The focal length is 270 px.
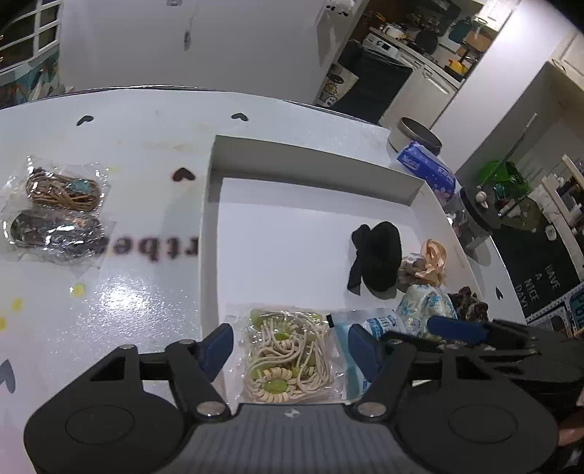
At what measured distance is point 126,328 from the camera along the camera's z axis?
0.19m

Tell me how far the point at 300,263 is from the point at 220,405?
0.728ft

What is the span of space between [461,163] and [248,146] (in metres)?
1.71

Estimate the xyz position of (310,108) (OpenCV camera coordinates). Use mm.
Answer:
(39, -320, 483)

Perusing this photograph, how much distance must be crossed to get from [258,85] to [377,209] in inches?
35.88

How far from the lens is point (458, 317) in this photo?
24.9cm

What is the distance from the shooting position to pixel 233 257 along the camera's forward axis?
257 millimetres

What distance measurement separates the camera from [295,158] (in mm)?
316

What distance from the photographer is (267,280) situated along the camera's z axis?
256 mm

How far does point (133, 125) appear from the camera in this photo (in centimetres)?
30.9

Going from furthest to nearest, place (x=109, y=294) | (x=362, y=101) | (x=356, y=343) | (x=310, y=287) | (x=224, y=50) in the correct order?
(x=362, y=101) → (x=224, y=50) → (x=310, y=287) → (x=109, y=294) → (x=356, y=343)

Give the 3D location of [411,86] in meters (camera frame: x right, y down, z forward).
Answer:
(1.007, -1.499, 1.737)

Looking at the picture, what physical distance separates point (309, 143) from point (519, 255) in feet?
4.77

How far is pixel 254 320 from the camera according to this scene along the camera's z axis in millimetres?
204

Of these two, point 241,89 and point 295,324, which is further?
point 241,89

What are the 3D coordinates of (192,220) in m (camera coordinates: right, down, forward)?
(-0.102, -0.047, 0.265)

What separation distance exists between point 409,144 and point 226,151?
1.121 ft

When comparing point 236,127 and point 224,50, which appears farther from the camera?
point 224,50

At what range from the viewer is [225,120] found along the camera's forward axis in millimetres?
374

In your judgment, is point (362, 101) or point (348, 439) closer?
point (348, 439)

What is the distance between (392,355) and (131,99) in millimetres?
509

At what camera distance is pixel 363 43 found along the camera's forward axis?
216.3 centimetres

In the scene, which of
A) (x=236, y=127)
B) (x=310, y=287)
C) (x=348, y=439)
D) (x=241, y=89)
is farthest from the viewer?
(x=241, y=89)
